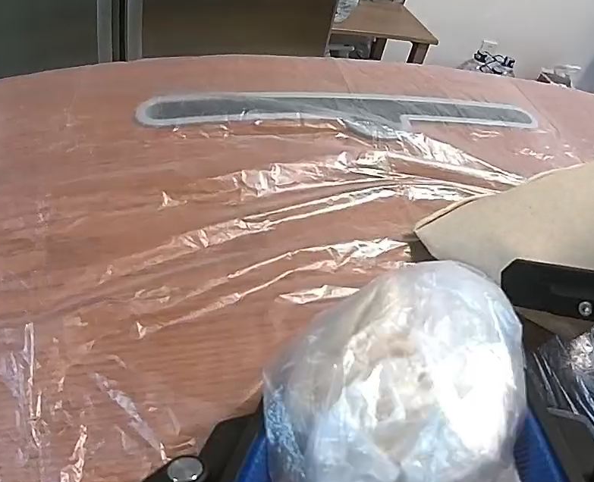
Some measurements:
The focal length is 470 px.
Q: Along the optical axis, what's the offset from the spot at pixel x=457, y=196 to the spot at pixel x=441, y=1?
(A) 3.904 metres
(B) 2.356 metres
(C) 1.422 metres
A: (C)
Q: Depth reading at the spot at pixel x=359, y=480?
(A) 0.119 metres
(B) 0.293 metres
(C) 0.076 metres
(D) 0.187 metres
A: (C)
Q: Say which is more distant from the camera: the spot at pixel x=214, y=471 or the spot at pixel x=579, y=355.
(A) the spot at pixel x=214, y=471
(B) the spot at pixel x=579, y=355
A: (B)
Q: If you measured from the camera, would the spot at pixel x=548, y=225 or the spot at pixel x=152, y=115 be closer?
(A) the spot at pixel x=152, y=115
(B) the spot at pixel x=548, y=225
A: (B)
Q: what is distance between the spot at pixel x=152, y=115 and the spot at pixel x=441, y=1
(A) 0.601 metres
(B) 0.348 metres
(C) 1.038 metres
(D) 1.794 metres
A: (D)
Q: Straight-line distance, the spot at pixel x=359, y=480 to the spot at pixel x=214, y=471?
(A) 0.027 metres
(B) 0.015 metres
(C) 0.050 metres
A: (A)
